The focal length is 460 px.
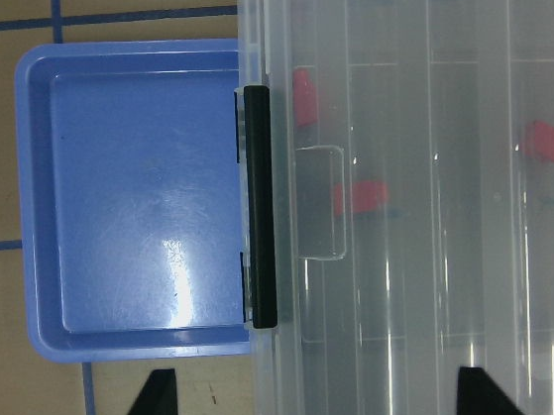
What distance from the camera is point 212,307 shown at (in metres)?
0.510

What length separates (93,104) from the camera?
1.654 feet

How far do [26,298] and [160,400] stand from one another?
16.84 inches

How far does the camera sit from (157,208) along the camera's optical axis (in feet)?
1.665

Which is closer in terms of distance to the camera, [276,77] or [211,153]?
[276,77]

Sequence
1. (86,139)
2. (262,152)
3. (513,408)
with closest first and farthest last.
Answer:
(513,408) < (262,152) < (86,139)

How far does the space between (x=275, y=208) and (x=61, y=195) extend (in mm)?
287

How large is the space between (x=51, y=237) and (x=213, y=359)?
0.726 feet

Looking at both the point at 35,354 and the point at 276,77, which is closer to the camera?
the point at 276,77

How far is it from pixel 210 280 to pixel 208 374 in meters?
0.105

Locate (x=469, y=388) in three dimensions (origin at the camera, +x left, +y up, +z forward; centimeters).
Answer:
(-5.7, -5.4, 13.5)

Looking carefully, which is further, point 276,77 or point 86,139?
point 86,139

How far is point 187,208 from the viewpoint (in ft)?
1.666

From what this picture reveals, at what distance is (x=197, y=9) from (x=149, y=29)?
5.8 centimetres

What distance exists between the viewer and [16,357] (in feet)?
1.675

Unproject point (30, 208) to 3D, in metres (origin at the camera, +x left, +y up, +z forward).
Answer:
(0.258, -0.001, 0.483)

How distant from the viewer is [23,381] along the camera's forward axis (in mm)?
511

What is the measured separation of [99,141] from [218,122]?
13.1cm

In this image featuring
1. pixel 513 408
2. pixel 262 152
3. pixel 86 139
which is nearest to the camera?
pixel 513 408

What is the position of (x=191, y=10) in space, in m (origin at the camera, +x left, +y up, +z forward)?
(0.094, 0.218, 0.507)

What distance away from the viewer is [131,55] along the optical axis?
1.579ft

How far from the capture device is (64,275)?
1.665 feet

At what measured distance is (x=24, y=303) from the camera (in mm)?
509
